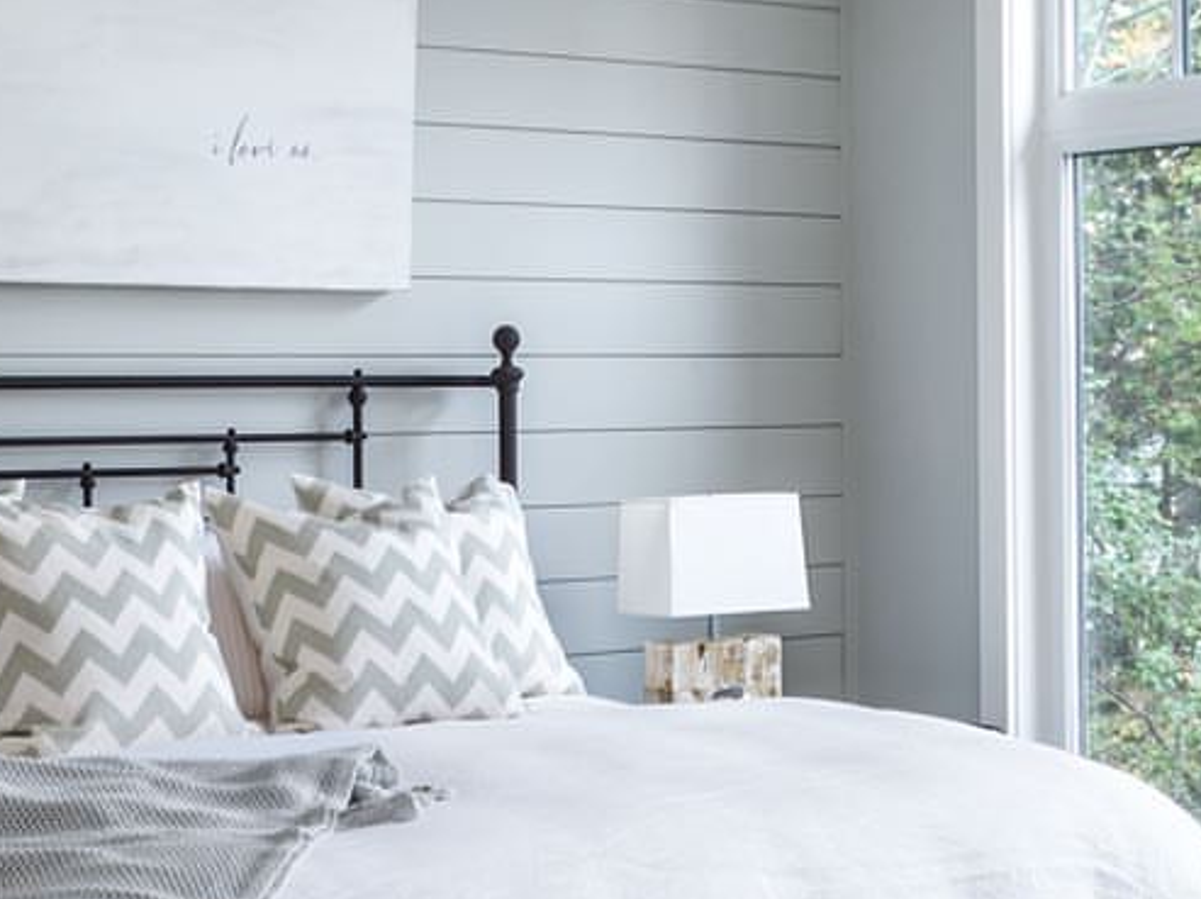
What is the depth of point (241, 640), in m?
4.457
